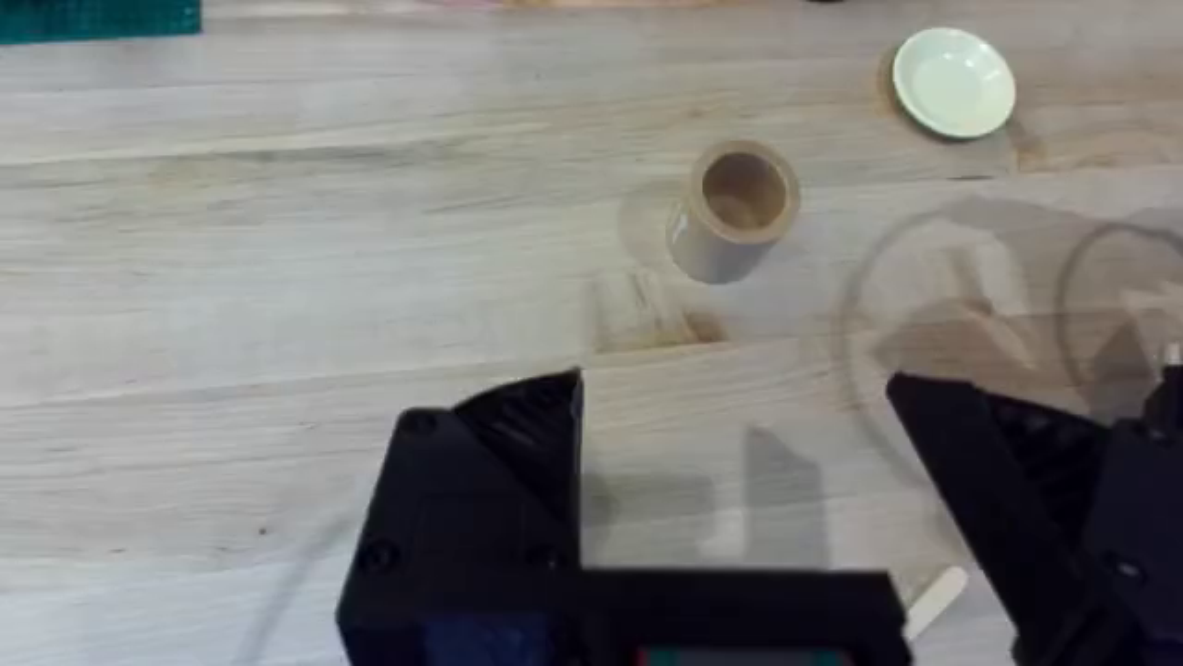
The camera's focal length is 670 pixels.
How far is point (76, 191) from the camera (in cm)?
37.1
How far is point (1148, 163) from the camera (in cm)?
43.3
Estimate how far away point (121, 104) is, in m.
0.39
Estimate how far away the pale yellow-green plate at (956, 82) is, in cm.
44.5
